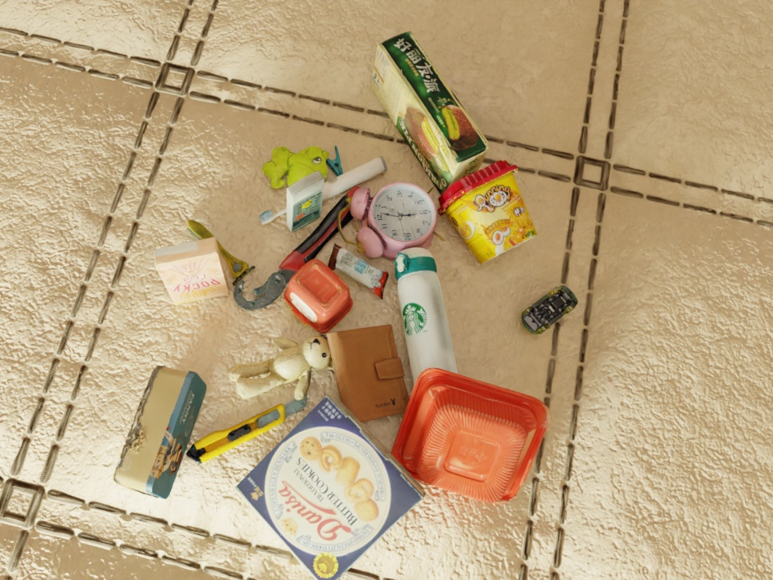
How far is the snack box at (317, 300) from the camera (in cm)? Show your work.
Edge pixels: (295, 273), (341, 319)
True size parallel to the image plane ≈ 9.6 cm
Size in pixels = √((341 − 295)² + (319 − 273)²) = 65 px
Focal length ≈ 740 px
Distance from the camera = focal length × true size / size in pixels = 740 × 9.6 / 65 = 109.3 cm
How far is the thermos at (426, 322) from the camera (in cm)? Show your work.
Edge pixels: (411, 248), (433, 368)
True size parallel to the image plane ≈ 17.8 cm
Size in pixels = √((433 − 411)² + (368 − 248)²) = 122 px
Distance from the camera = focal length × true size / size in pixels = 740 × 17.8 / 122 = 108.0 cm
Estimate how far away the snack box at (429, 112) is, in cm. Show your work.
Edge pixels: (381, 42), (468, 174)
True size parallel to the image plane ≈ 24.8 cm
Size in pixels = √((468 − 381)² + (174 − 42)²) = 158 px
Distance from the camera = focal length × true size / size in pixels = 740 × 24.8 / 158 = 116.2 cm
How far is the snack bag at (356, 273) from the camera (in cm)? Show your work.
Edge pixels: (330, 255), (385, 286)
True size parallel to the image plane ≈ 9.4 cm
Size in pixels = √((385 − 330)² + (286 − 255)²) = 63 px
Distance from the camera = focal length × true size / size in pixels = 740 × 9.4 / 63 = 110.4 cm
